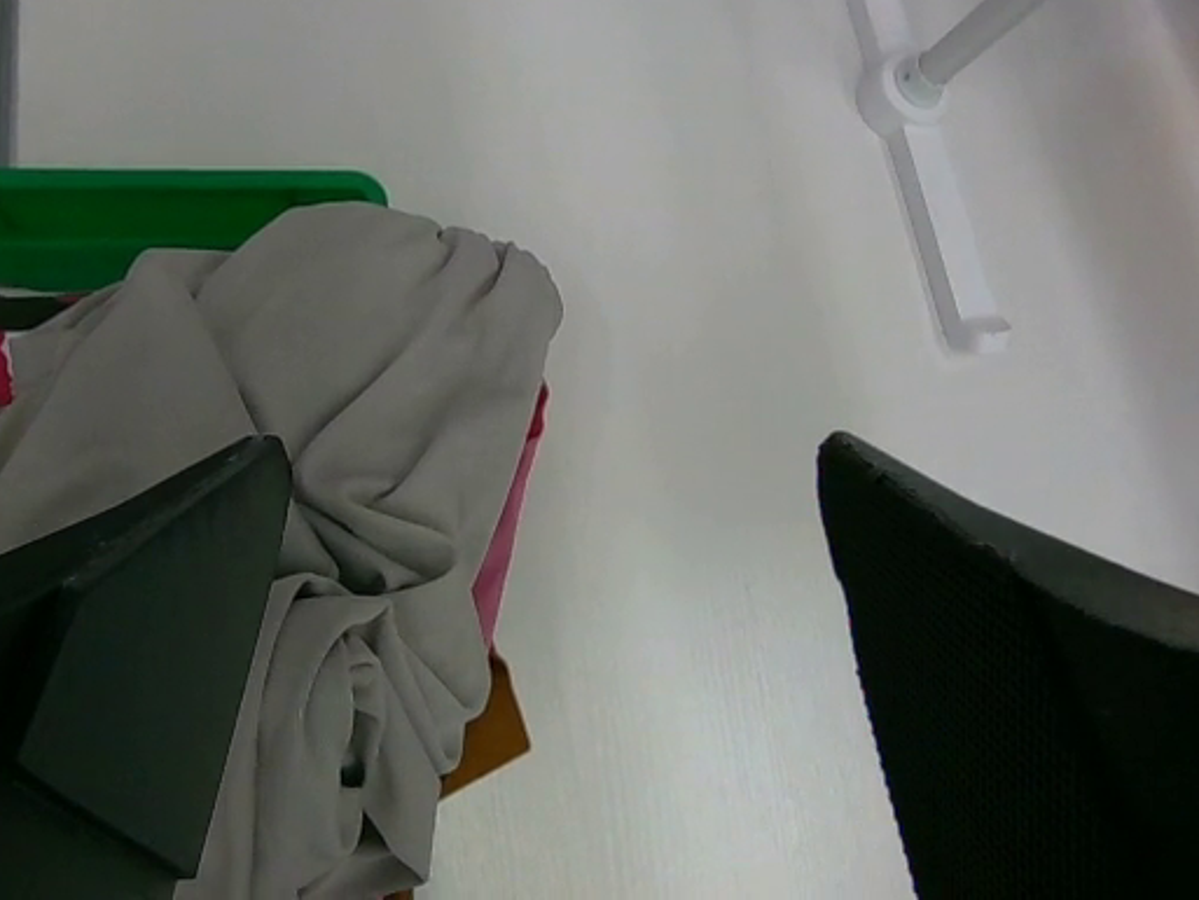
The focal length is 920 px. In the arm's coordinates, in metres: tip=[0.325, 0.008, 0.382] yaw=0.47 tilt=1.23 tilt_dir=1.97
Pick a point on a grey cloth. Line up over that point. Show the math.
Grey cloth: at (372, 337)
Where the gripper would land: (462, 570)
Error right in the picture ≈ -0.035 m
Error up in the picture ≈ 0.081 m
Picture right, in the arm's axes = (cos(yaw), sin(yaw)) = (cos(0.47), sin(0.47)) = (0.892, 0.453)
Picture up, in the arm's axes = (-sin(yaw), cos(yaw)) = (-0.453, 0.892)
Move = error right * picture right + error up * picture up = -0.035 * (0.892, 0.453) + 0.081 * (-0.453, 0.892) = (-0.068, 0.056) m
Goal = tip + move = (0.325, 0.008) + (-0.068, 0.056) = (0.257, 0.064) m
Distance to move = sqrt((-0.068)^2 + 0.056^2) = 0.088 m
Already lined up (within 0.02 m)? 0.088 >= 0.02, so no
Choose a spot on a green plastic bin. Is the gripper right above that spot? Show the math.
Green plastic bin: at (24, 227)
Where the gripper would land: (462, 570)
Error right in the picture ≈ -0.227 m
Error up in the picture ≈ 0.189 m
Picture right, in the arm's axes = (cos(yaw), sin(yaw)) = (cos(0.47), sin(0.47)) = (0.892, 0.453)
Picture up, in the arm's axes = (-sin(yaw), cos(yaw)) = (-0.453, 0.892)
Move = error right * picture right + error up * picture up = -0.227 * (0.892, 0.453) + 0.189 * (-0.453, 0.892) = (-0.288, 0.066) m
Goal = tip + move = (0.325, 0.008) + (-0.288, 0.066) = (0.037, 0.074) m
Distance to move = sqrt((-0.288)^2 + 0.066^2) = 0.295 m
Lined up (within 0.02 m)? 0.295 >= 0.02, so no
